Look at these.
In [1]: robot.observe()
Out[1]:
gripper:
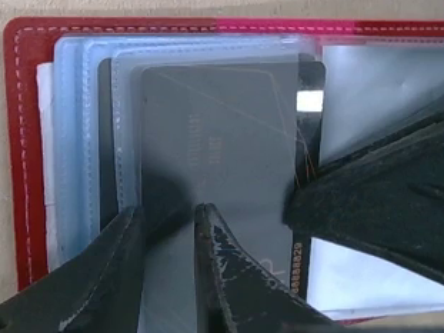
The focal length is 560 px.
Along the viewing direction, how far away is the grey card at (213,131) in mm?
Around 154mm.
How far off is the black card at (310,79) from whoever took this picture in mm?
Around 162mm.
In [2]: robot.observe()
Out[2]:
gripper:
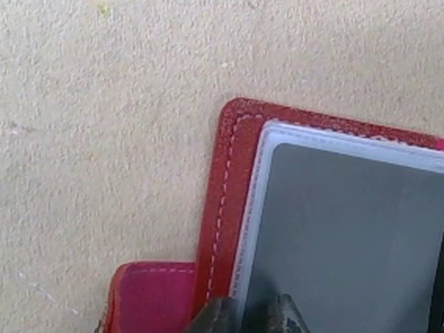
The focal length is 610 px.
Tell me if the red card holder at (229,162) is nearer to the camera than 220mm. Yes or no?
Yes.
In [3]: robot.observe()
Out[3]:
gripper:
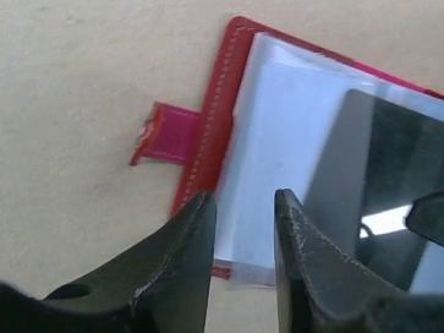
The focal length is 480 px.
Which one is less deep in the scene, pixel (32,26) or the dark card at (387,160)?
Pixel (32,26).
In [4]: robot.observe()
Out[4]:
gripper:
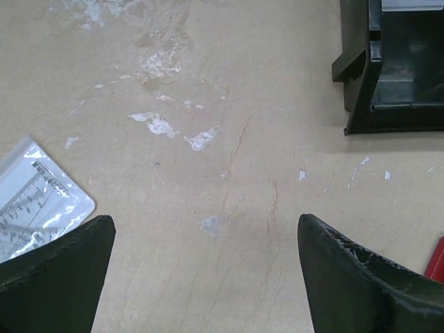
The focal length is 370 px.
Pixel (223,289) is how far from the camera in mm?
Around 294mm.
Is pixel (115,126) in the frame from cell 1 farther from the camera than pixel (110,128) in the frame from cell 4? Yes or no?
No.
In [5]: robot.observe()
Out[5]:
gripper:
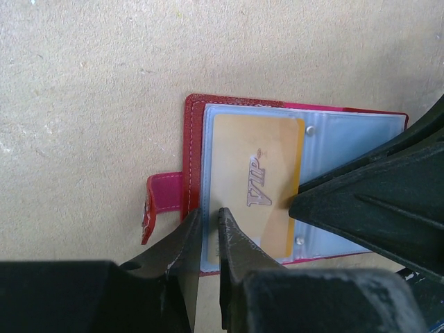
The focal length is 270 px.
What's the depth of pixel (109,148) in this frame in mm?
Around 134mm.
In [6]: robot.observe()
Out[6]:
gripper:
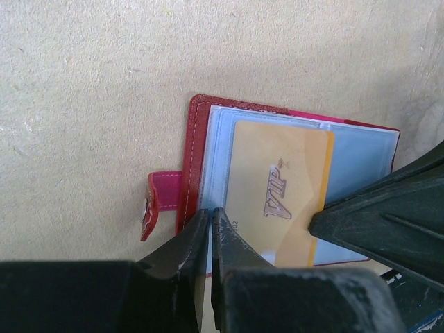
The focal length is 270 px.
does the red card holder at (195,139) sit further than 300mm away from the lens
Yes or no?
No.
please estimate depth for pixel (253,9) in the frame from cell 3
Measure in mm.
Around 192mm.
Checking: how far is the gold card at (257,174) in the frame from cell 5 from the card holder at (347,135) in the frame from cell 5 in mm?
Around 68mm.
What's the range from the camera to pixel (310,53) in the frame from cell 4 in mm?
Around 307mm.
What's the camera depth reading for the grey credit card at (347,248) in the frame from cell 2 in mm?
Around 154mm.
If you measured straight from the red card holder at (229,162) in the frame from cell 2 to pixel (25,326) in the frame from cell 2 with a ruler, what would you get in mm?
Around 62mm.
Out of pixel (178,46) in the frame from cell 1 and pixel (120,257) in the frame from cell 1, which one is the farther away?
Pixel (178,46) in the frame from cell 1.
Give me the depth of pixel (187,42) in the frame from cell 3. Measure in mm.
Around 187mm.
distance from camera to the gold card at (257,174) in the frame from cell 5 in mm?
Around 154mm.
